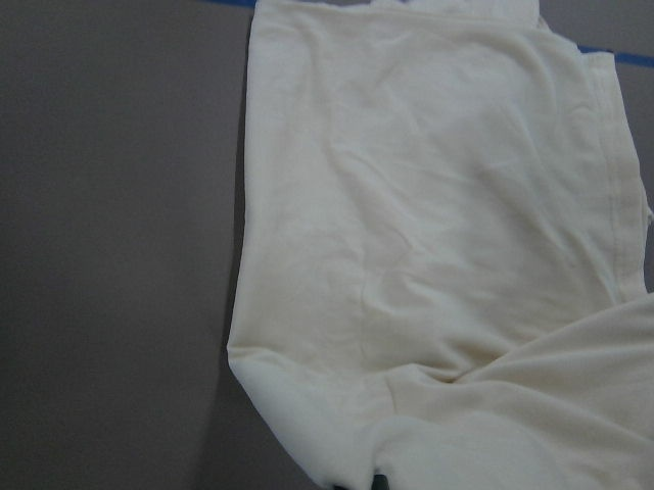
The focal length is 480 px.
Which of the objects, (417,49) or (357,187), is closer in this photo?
(357,187)

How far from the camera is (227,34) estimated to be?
12.76 inches

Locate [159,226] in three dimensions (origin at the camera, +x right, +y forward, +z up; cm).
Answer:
(-10.1, 28.7, 1.3)

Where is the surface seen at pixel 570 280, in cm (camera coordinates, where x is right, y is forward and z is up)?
(17.2, 33.6, -2.3)

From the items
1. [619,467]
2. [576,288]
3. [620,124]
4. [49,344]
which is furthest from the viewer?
[620,124]

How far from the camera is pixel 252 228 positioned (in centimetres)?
29.0

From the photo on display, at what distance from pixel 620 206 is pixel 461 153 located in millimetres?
133

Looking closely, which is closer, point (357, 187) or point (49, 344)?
point (49, 344)

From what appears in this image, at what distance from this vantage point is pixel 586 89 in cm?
37.5

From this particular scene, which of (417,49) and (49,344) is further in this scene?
(417,49)

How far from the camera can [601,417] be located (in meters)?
0.298

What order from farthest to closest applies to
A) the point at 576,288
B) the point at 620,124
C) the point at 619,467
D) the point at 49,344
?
1. the point at 620,124
2. the point at 576,288
3. the point at 619,467
4. the point at 49,344

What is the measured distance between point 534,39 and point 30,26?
1.168 feet

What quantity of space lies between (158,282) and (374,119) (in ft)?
0.581

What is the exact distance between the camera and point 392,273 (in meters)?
0.303

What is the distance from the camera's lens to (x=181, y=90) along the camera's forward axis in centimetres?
30.9

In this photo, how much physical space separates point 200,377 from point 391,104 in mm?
219

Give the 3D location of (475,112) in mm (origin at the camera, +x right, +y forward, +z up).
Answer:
(108, 347, 99)

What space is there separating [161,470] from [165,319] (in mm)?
83

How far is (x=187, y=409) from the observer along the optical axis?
270 millimetres

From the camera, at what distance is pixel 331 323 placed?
0.290 m

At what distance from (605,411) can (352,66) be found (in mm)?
283

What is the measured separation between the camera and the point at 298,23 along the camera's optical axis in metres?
0.332
